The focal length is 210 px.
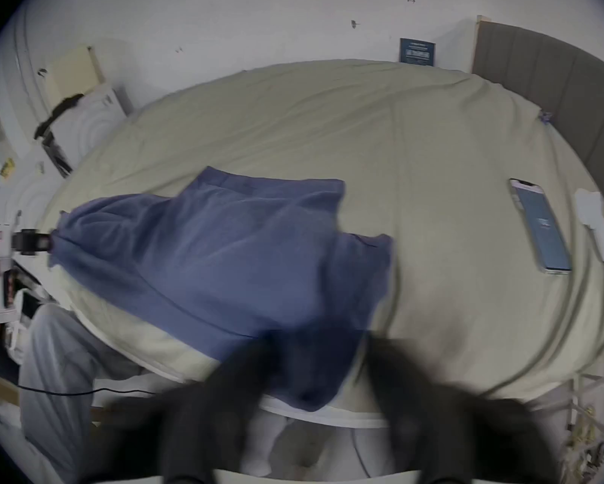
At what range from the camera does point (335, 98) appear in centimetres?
37.1

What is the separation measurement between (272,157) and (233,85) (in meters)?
0.593

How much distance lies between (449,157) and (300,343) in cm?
29.5

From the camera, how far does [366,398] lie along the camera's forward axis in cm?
12.6

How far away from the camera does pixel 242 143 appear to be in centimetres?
31.3

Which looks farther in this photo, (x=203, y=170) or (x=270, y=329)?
(x=203, y=170)

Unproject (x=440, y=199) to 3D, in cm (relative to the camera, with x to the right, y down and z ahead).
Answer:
(15.1, -4.7, 19.9)

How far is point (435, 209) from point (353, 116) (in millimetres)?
222

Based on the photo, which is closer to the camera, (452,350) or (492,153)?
(452,350)

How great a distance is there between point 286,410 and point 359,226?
0.174 m

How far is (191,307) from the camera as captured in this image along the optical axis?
0.201 m

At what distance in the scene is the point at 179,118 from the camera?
1.611 feet

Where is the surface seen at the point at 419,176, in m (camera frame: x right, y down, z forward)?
(0.139, -0.079, 0.221)

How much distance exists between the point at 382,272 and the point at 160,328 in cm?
24.1

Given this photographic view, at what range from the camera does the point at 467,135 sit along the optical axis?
10.05 inches

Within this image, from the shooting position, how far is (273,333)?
17.5 cm

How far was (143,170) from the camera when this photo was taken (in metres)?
0.340

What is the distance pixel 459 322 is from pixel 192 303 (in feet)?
0.819

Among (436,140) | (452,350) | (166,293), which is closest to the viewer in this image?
(452,350)

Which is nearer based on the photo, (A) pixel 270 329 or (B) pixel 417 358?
(B) pixel 417 358

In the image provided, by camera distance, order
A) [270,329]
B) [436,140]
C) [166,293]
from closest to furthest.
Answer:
[270,329], [166,293], [436,140]

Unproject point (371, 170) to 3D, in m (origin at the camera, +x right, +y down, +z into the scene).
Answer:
(0.082, -0.086, 0.236)

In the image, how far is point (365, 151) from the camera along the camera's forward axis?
0.259 meters
